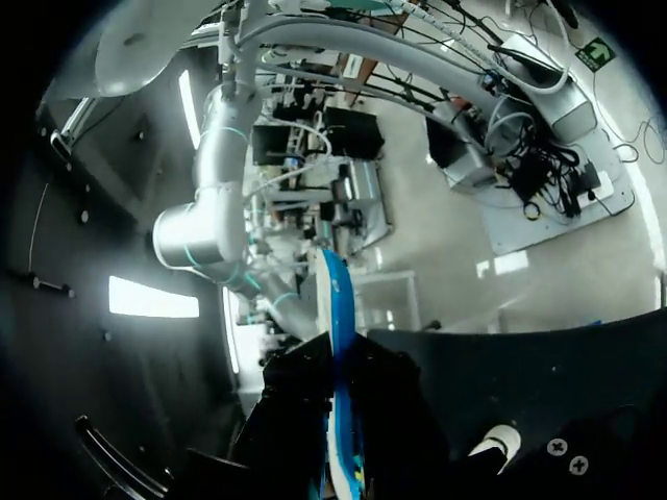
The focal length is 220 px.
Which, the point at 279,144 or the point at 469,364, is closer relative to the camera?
the point at 469,364

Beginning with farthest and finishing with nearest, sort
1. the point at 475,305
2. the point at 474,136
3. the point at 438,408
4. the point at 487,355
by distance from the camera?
the point at 475,305
the point at 474,136
the point at 438,408
the point at 487,355

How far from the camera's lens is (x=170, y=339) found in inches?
107.03

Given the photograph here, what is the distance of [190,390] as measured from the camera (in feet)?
9.533

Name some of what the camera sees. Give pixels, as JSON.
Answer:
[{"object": "insole", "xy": [336, 333]}]

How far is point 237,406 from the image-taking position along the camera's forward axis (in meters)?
4.391

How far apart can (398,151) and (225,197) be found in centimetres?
168.9

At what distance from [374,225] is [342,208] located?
18.62 inches

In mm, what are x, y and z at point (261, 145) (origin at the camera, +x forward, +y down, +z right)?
(1804, -1042, -733)

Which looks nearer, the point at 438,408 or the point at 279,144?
the point at 438,408

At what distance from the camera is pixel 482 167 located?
687 millimetres

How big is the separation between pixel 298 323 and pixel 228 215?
292 millimetres

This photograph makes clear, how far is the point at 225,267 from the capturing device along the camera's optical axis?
0.463 metres

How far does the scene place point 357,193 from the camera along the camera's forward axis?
72.95 inches

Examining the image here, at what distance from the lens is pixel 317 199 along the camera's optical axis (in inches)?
83.63

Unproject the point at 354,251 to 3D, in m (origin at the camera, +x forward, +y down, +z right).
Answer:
(2.578, -0.048, 0.188)

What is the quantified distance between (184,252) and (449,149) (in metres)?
1.008

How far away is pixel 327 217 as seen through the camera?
95.82 inches
